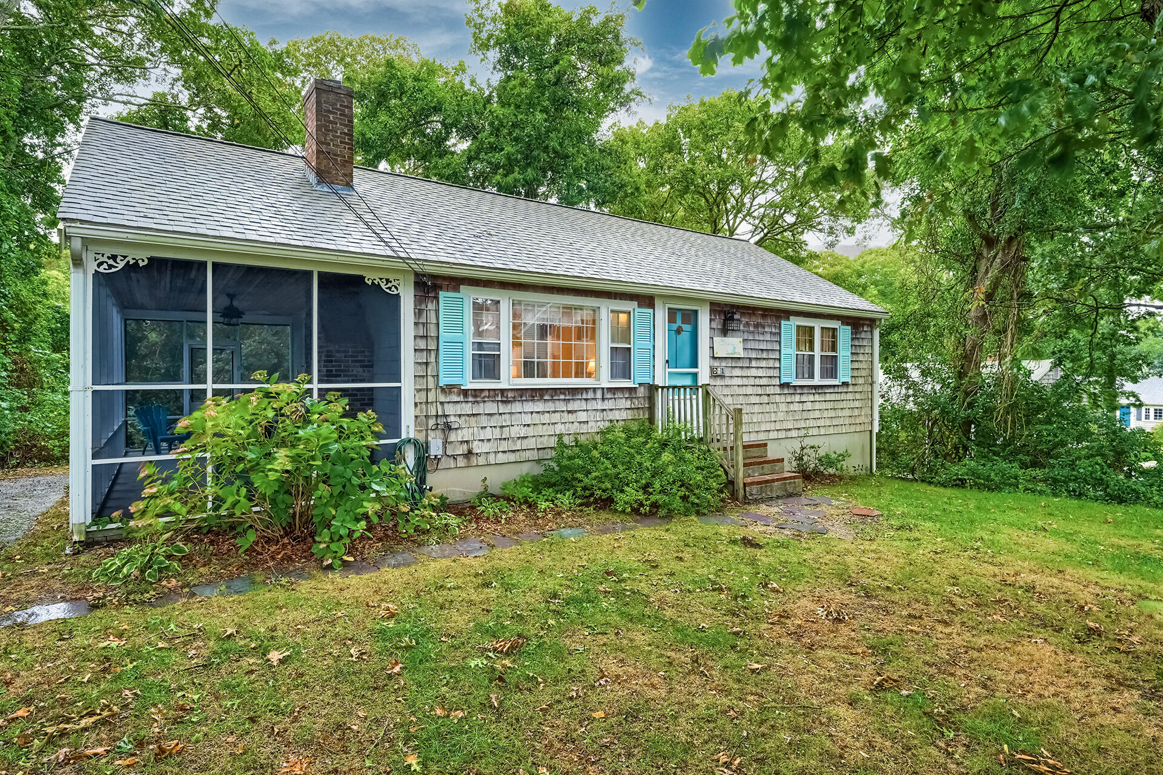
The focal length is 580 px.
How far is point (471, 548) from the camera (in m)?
5.504
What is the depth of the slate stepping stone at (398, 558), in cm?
509.8
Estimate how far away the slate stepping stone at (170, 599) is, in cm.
413.3
